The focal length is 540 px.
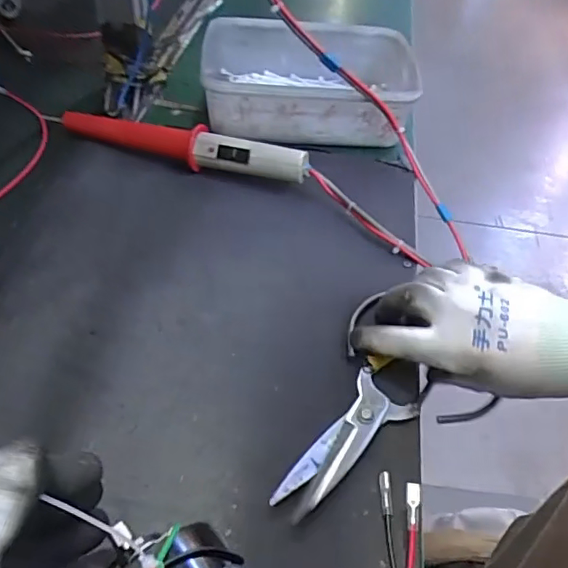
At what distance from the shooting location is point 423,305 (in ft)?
1.186

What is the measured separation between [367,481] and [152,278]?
226 millimetres

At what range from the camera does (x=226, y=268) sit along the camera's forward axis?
1.461 feet

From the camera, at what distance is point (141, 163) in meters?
0.537

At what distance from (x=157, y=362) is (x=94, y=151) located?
268 millimetres

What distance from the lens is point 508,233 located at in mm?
1615

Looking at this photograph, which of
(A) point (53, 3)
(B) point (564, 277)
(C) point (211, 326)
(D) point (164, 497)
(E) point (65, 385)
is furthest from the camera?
(B) point (564, 277)

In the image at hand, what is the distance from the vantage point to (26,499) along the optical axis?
0.635 feet

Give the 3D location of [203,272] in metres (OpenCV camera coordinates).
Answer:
(-0.067, -0.010, 0.443)

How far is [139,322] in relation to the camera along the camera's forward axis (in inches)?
15.83

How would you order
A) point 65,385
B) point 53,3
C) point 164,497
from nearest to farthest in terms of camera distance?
point 164,497 < point 65,385 < point 53,3

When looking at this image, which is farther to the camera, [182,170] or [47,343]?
[182,170]

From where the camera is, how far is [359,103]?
53.1 centimetres

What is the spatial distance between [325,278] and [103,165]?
25.2 centimetres

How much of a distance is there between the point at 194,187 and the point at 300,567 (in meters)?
0.344

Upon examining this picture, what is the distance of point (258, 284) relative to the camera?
0.442m

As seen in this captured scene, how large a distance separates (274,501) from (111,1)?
1.616 ft

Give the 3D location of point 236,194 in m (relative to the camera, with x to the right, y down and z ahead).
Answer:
(-0.045, -0.085, 0.506)

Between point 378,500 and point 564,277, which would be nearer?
point 378,500

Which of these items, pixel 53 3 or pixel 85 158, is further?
pixel 53 3

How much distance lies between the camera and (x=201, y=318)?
1.332 feet

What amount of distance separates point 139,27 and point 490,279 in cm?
43.6

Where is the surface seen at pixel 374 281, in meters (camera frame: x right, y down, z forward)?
(0.076, -0.002, 0.448)
